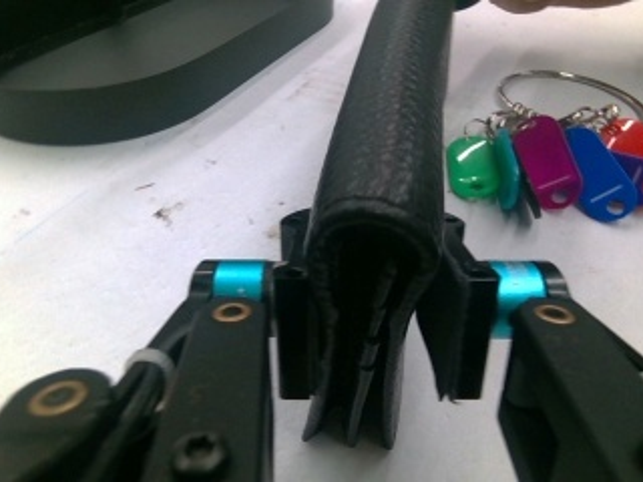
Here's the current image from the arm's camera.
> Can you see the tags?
Yes
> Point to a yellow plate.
This photo doesn't show any yellow plate.
